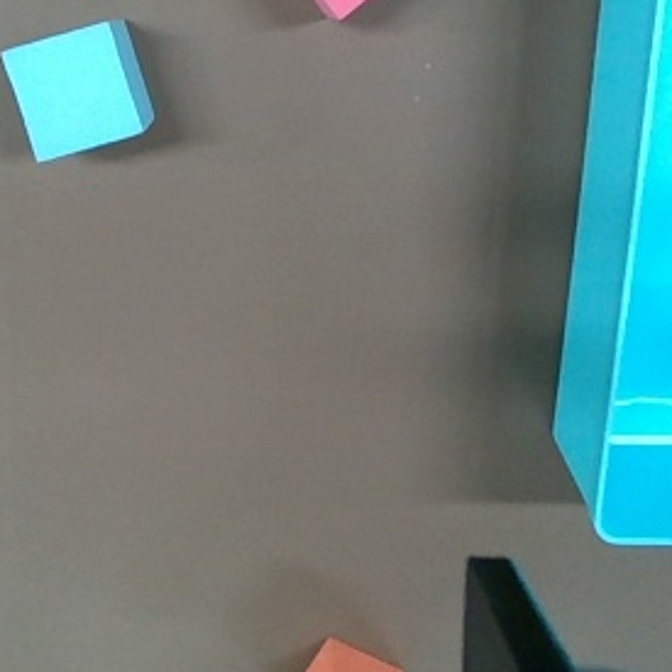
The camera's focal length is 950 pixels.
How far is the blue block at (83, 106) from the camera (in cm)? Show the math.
Actual span ≈ 5.8 cm
Edge pixels: (63, 35), (95, 145)
Span in the image = √((95 - 63)² + (145 - 35)²) = 115 px
Distance = focal length · actual span / span in the image = 950 · 5.8 / 115 = 47.9 cm
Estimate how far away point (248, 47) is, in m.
0.544
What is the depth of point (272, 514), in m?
0.614
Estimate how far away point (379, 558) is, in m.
0.623
